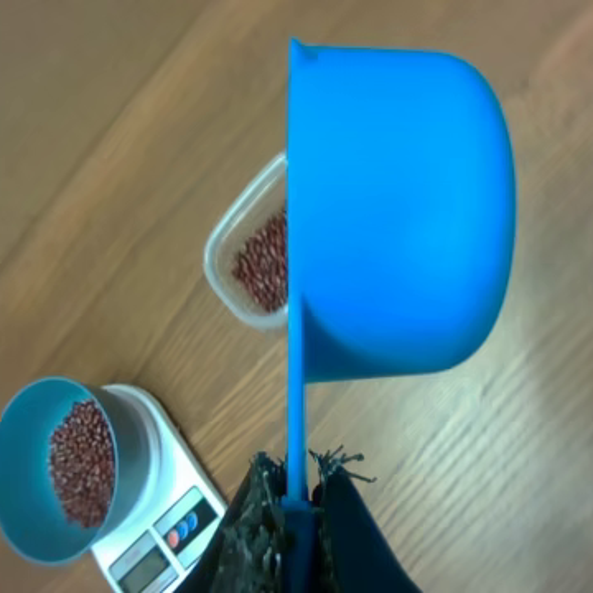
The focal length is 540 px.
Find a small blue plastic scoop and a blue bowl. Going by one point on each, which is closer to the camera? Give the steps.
Small blue plastic scoop: pixel (401, 203), depth ~ 9.6 cm
Blue bowl: pixel (48, 541), depth ~ 50.9 cm
Compare the depths: 9.6 < 50.9
Closer: small blue plastic scoop
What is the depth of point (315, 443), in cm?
50.2
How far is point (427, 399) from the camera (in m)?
0.47
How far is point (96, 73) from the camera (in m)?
0.62
